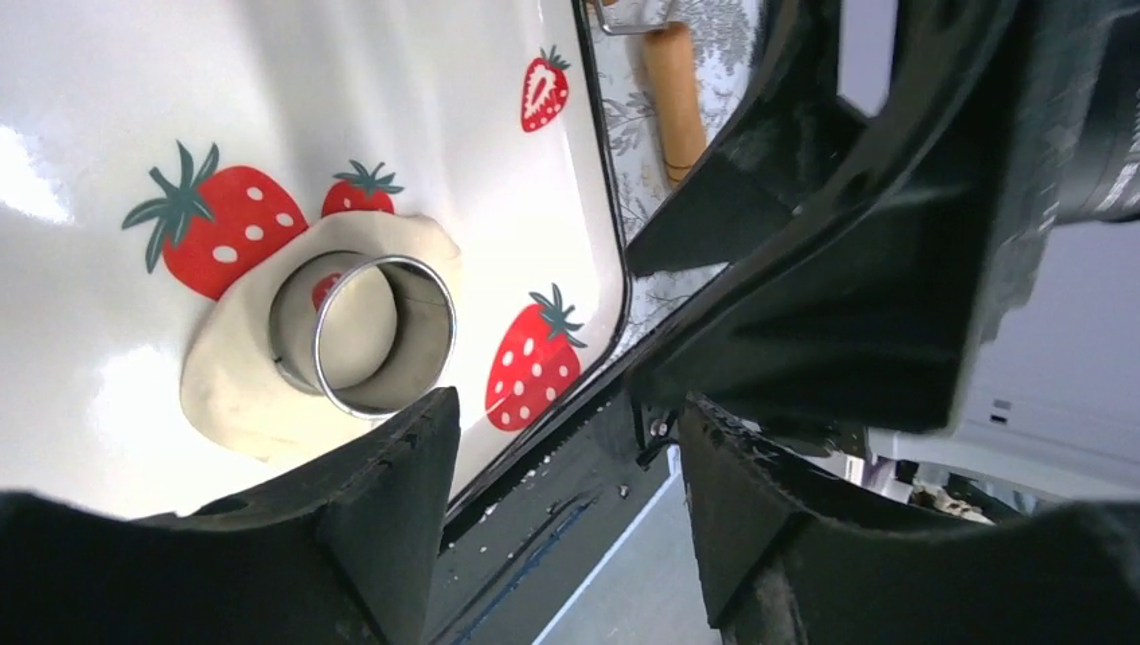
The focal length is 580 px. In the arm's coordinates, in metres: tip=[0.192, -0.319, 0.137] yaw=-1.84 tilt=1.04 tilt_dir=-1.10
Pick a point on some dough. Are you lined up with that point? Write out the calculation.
Dough: pixel (270, 422)
Where the gripper would land, going straight down: (321, 327)
Gap right in the image ≈ -0.023 m
Gap up in the image ≈ -0.031 m
Image right, in the arm's axes = (cos(yaw), sin(yaw)) = (cos(-1.84), sin(-1.84)) = (-0.266, -0.964)
Image up, in the arm's axes = (-sin(yaw), cos(yaw)) = (0.964, -0.266)
Move = gap right * image right + gap up * image up = -0.023 * (-0.266, -0.964) + (-0.031) * (0.964, -0.266) = (-0.024, 0.030) m
Target = tip + move = (0.192, -0.319) + (-0.024, 0.030) = (0.168, -0.289) m
Length of the move = sqrt((-0.024)^2 + 0.030^2) = 0.038 m
Lined up (within 0.02 m)? 0.038 >= 0.02, so no
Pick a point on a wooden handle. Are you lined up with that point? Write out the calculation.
Wooden handle: pixel (671, 66)
Where the gripper would land, going straight down: (321, 327)
Gap right in the image ≈ 0.222 m
Gap up in the image ≈ 0.121 m
Image right, in the arm's axes = (cos(yaw), sin(yaw)) = (cos(-1.84), sin(-1.84)) = (-0.266, -0.964)
Image up, in the arm's axes = (-sin(yaw), cos(yaw)) = (0.964, -0.266)
Move = gap right * image right + gap up * image up = 0.222 * (-0.266, -0.964) + 0.121 * (0.964, -0.266) = (0.058, -0.246) m
Target = tip + move = (0.192, -0.319) + (0.058, -0.246) = (0.250, -0.565) m
Length of the move = sqrt(0.058^2 + (-0.246)^2) = 0.253 m
Lined up (within 0.02 m)? 0.253 >= 0.02, so no
